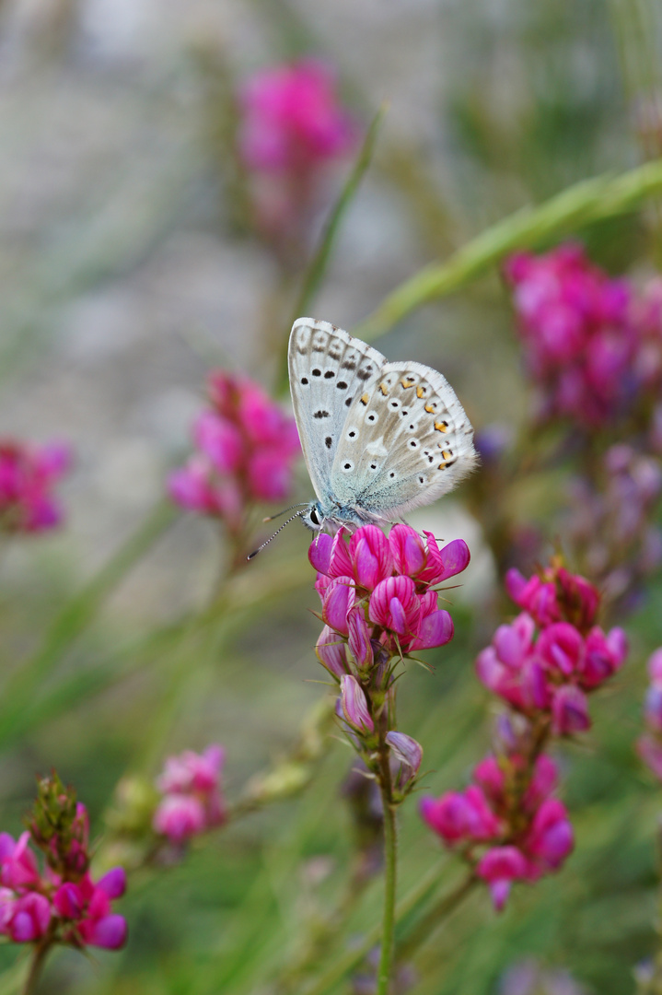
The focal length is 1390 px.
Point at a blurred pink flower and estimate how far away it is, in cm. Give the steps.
Position in the image: (236, 451)
Edges: (214, 515), (260, 388)
Size in pixels = sqrt((260 - 214)^2 + (515 - 388)^2) = 135 px
True size: about 1.3 cm
Depth = focal length * true size / size in pixels = 1390 * 1.3 / 135 = 13.4 cm
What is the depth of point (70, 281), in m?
0.183
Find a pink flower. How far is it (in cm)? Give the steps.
Position in the image: (575, 333)
Edges: (548, 253), (606, 423)
Size in pixels = sqrt((606 - 548)^2 + (423 - 253)^2) = 180 px
True size: about 1.9 cm
Depth = focal length * true size / size in pixels = 1390 * 1.9 / 180 = 14.7 cm
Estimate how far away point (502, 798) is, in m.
0.107
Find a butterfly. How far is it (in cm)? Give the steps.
Position in the image: (372, 429)
Edges: (295, 323), (427, 502)
Size in pixels = sqrt((427 - 295)^2 + (502 - 323)^2) = 222 px
True size: about 2.1 cm
Depth = focal length * true size / size in pixels = 1390 * 2.1 / 222 = 13.1 cm
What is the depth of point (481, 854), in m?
0.107
